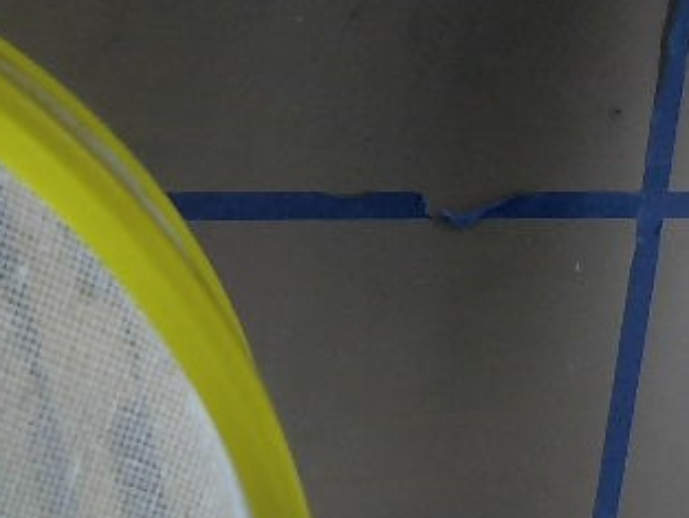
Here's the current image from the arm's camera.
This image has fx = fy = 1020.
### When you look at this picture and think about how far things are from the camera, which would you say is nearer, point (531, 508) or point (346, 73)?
Point (346, 73)

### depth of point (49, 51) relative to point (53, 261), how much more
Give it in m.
About 0.178m

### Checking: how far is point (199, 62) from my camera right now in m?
About 0.337m

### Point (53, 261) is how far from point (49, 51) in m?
About 0.198m

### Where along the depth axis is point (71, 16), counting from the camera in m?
About 0.325m

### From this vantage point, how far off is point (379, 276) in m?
About 0.372m

